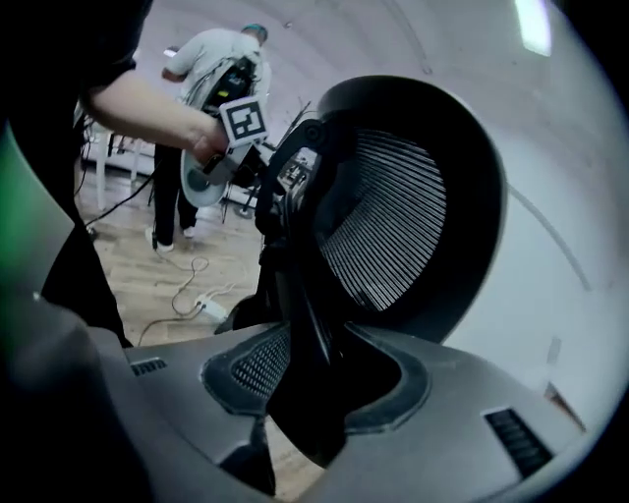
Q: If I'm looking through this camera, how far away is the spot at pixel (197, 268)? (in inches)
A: I'd estimate 40.6 in.
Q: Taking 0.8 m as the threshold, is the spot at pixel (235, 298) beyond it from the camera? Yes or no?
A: Yes.
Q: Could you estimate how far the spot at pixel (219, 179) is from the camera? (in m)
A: Around 0.218 m.
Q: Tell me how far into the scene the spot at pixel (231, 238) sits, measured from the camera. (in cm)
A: It's about 155.9 cm away.
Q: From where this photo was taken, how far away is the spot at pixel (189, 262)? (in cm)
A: I'd say 101.5 cm.
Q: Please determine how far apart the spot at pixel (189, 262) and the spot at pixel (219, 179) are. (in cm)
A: The distance is about 121.6 cm.
